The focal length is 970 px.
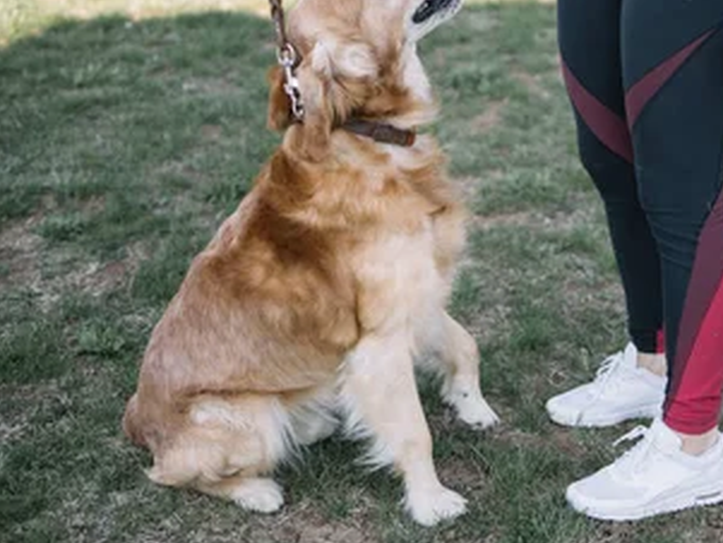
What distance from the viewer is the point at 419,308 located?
3.21 metres

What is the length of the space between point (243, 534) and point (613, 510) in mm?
1207

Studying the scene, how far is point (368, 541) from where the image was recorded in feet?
10.6

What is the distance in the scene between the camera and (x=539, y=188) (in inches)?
201

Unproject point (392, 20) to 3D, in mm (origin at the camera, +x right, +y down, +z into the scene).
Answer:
(106, -852, 3247)

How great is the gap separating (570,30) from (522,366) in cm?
156

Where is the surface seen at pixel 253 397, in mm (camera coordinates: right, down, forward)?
(-349, 411, 3283)

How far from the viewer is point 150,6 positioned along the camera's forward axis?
8.08 m

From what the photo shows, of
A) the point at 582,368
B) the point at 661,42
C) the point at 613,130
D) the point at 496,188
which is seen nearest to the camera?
the point at 661,42

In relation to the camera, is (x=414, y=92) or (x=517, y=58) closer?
(x=414, y=92)

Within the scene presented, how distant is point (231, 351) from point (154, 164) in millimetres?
2706

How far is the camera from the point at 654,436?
10.1ft

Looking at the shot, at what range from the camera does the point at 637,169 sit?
8.92 feet

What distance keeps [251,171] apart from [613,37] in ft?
9.93

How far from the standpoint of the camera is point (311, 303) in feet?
10.5

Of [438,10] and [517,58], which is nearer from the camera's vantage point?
[438,10]

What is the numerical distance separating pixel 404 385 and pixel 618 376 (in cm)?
86

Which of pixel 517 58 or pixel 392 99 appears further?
pixel 517 58

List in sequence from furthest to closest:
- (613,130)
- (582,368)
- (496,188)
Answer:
(496,188) → (582,368) → (613,130)

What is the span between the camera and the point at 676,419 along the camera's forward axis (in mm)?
3008

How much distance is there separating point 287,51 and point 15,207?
2.92 m

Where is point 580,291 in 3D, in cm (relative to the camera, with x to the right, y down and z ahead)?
(100, 9, 436)

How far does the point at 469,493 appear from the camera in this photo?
3.39m
